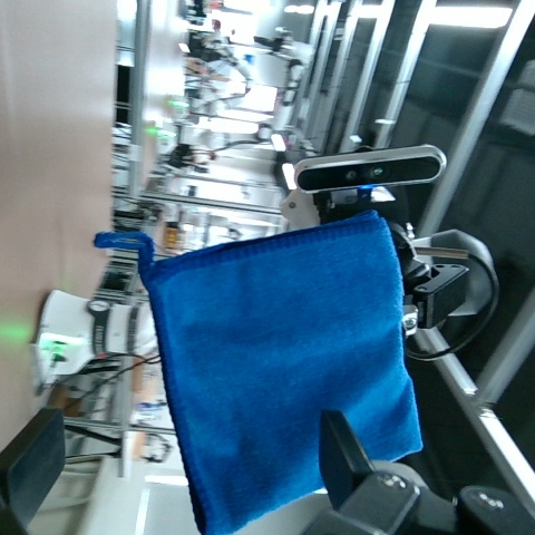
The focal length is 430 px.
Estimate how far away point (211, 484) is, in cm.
19.8
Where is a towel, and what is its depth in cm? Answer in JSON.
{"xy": [283, 369], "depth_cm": 20.7}
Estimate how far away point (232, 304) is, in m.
0.204
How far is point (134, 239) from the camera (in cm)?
21.1
